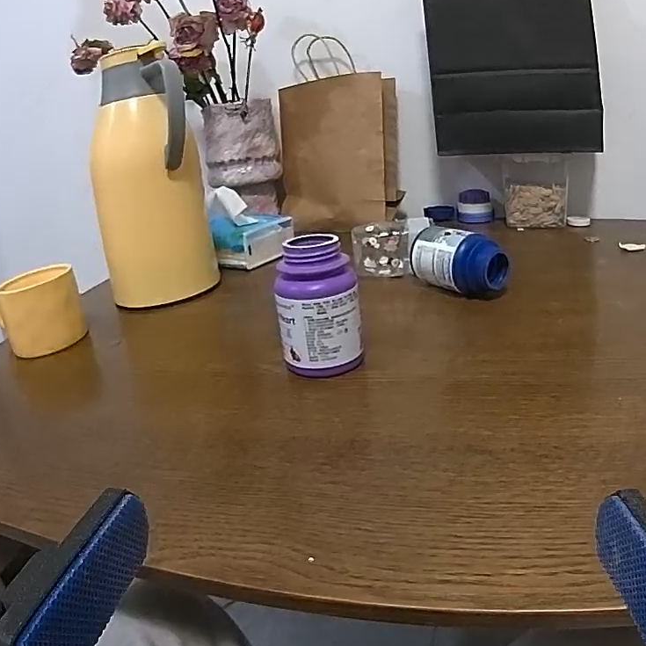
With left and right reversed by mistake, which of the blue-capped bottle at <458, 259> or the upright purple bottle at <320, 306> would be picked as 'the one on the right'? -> The upright purple bottle
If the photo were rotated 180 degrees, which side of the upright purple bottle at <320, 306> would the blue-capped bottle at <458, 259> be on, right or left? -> Left
